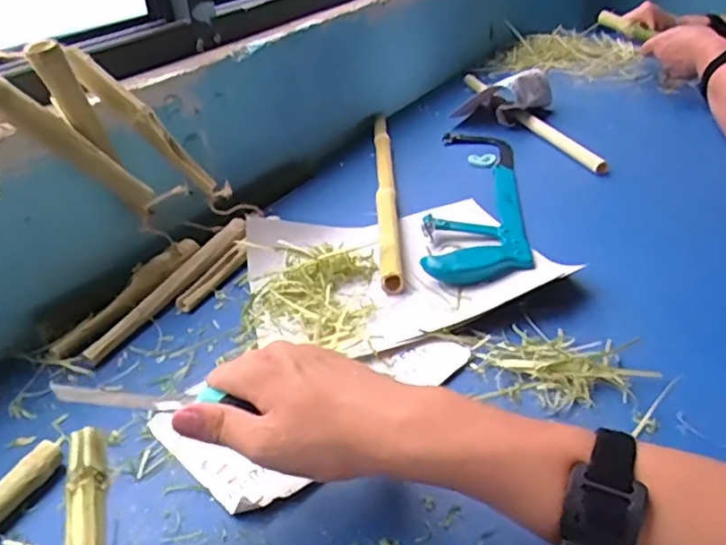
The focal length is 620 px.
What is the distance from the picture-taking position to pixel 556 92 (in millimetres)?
1038

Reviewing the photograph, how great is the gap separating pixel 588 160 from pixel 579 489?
23.26 inches

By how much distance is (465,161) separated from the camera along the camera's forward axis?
84.9cm

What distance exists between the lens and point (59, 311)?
0.594 metres

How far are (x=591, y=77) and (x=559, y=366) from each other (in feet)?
2.657

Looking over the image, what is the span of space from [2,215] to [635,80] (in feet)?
3.343

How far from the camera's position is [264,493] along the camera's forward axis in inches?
16.14

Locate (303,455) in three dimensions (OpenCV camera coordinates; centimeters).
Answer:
(-3.1, 9.7, 32.9)

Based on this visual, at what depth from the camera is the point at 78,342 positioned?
1.819 ft

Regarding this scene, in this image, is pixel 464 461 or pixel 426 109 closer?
pixel 464 461

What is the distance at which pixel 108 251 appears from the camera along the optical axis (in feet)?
2.219

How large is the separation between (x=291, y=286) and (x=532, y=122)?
523 mm

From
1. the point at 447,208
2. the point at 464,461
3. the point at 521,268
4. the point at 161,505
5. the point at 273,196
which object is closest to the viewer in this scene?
the point at 464,461

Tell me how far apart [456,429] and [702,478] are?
128mm

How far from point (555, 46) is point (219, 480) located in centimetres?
114.8

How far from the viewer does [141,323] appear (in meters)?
0.579

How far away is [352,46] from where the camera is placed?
91.8 cm

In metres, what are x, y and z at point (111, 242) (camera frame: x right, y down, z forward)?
(-0.274, -0.032, 0.677)

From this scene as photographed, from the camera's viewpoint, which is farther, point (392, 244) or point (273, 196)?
point (273, 196)

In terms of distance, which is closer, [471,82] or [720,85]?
[720,85]

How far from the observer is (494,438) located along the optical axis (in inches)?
12.82

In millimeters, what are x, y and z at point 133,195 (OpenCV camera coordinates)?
(-214, -72, 580)

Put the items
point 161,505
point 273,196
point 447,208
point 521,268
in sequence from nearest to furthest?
point 161,505, point 521,268, point 447,208, point 273,196
